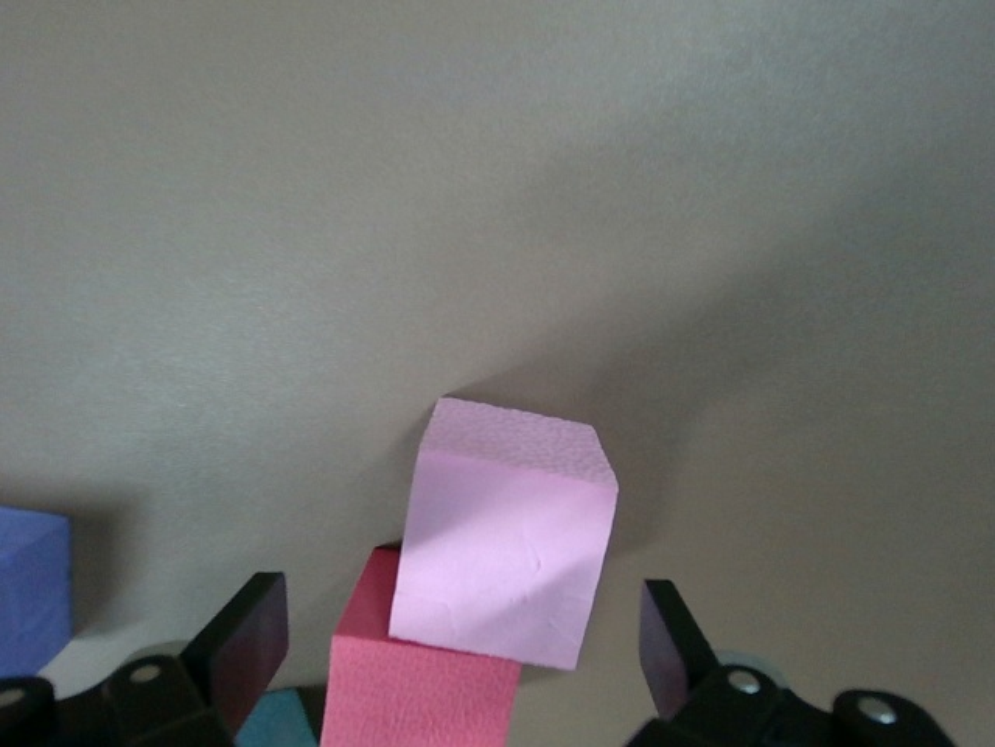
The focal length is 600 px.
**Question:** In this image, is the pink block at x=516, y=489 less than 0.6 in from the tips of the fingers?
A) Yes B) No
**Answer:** B

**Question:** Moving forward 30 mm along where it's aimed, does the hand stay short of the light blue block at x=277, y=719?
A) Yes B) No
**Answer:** A

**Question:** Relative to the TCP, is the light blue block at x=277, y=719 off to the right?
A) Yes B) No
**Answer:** B

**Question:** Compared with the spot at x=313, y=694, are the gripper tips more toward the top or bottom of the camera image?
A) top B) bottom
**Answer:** A

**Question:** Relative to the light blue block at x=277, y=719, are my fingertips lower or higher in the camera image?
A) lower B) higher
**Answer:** B

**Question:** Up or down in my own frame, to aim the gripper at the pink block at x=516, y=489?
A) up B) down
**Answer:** A

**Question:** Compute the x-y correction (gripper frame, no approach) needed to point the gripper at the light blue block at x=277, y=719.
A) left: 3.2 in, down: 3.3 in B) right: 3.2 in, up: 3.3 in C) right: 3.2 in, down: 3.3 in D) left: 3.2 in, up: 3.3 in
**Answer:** A

